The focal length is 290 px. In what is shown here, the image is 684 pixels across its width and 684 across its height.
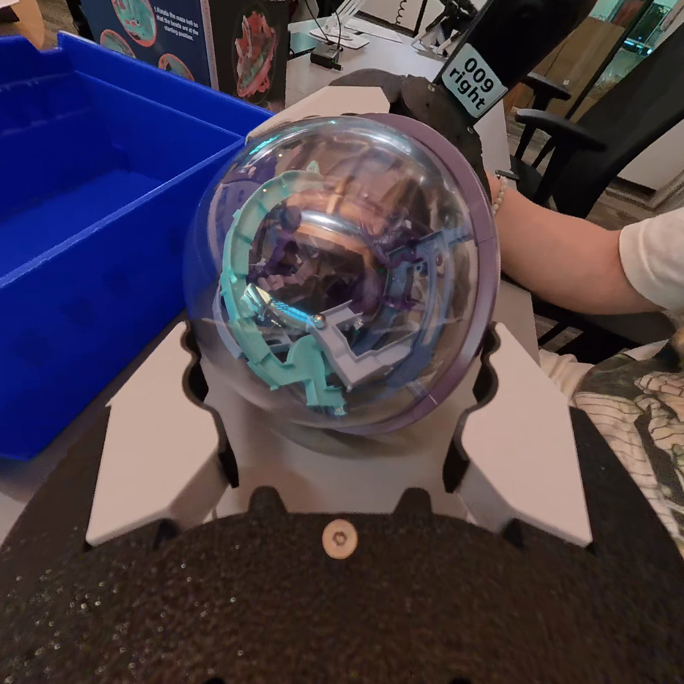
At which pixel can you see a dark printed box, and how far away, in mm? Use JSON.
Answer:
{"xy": [166, 37], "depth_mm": 315}

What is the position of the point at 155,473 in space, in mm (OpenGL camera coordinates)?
(-41, -29, -64)

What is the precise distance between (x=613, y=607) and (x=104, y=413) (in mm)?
116

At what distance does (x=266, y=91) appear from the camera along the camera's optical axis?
1.365ft

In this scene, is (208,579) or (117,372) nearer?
(208,579)

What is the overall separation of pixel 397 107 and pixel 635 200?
4.18 metres

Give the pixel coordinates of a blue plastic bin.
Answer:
(92, 222)

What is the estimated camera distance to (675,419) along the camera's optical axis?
237 millimetres

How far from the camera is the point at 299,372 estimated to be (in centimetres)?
11.5

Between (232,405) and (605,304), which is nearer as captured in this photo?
(232,405)

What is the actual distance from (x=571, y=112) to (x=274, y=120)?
181.4 cm

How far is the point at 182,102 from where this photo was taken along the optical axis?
0.25m

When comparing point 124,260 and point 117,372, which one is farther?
point 117,372

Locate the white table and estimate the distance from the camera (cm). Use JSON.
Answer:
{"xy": [518, 314], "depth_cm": 30.7}

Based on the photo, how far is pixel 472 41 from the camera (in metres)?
0.18

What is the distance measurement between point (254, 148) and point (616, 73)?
17.481 ft

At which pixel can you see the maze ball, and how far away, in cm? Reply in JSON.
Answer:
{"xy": [344, 274], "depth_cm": 11.1}

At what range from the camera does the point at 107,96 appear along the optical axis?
271mm

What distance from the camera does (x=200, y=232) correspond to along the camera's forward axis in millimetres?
118

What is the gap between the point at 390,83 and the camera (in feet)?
0.62

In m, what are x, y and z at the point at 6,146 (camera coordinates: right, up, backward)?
(-0.277, 0.161, -0.237)

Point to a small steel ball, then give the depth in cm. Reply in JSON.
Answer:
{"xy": [319, 321], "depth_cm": 11.0}
